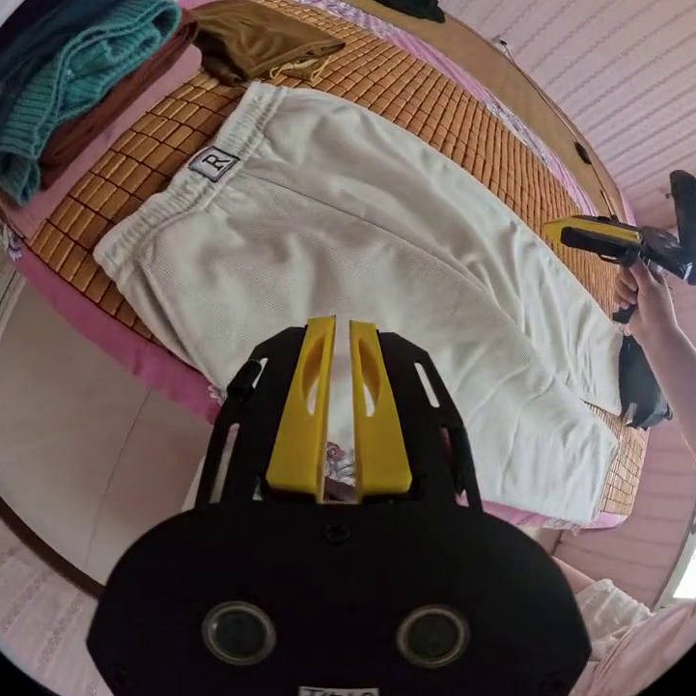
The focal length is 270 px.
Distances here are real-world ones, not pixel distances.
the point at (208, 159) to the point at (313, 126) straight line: 12.5 cm
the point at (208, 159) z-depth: 20.5 cm
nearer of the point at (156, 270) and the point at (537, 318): The point at (156, 270)
